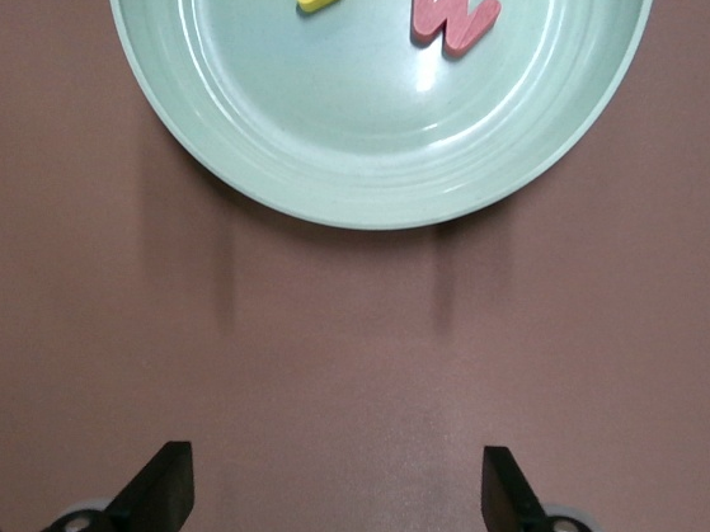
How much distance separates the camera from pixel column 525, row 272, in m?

Approximately 0.212 m.

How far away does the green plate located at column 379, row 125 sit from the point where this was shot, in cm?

It's about 20.5 cm away.

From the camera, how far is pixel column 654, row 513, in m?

0.218 m or so.

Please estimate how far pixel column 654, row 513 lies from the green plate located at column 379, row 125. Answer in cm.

The distance is about 21.6 cm.

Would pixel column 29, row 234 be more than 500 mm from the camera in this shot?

no

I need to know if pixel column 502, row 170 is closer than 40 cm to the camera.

yes

